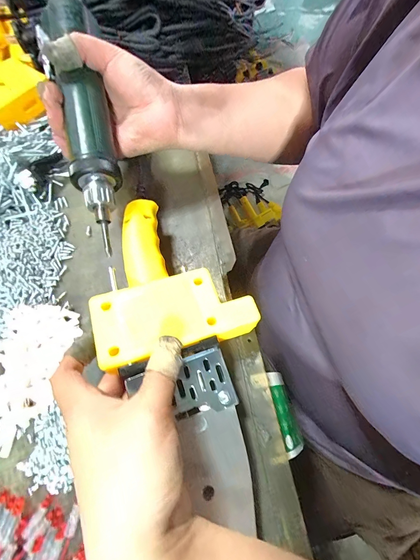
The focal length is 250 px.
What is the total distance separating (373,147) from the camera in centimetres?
15.6

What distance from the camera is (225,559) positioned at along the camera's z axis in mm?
123

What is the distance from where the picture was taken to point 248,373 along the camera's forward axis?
0.224 meters

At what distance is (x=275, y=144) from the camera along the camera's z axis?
308 millimetres

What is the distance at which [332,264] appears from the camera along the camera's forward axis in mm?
171

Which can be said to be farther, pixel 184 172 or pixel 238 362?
pixel 184 172

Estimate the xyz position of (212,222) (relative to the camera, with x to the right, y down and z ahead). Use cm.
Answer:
(0.3, -6.7, 30.0)

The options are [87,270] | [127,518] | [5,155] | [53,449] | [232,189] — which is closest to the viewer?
[127,518]

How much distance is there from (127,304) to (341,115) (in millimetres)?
216

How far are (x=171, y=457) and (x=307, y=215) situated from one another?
186 millimetres

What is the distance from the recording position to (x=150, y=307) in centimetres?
20.4

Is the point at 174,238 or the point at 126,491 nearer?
the point at 126,491

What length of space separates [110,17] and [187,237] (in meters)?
0.380

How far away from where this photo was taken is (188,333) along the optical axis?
195mm

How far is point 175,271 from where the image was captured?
0.916 feet

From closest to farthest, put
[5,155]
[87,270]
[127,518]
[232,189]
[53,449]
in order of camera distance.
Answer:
[127,518]
[53,449]
[87,270]
[5,155]
[232,189]

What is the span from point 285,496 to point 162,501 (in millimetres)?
116

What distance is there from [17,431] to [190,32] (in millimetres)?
606

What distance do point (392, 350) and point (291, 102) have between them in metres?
0.296

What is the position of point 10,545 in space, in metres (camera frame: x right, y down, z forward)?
(-0.141, 0.188, 0.183)

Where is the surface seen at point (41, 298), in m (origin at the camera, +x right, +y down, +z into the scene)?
(-0.175, 0.019, 0.273)

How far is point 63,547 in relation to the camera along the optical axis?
0.606ft

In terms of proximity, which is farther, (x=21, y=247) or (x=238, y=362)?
(x=21, y=247)
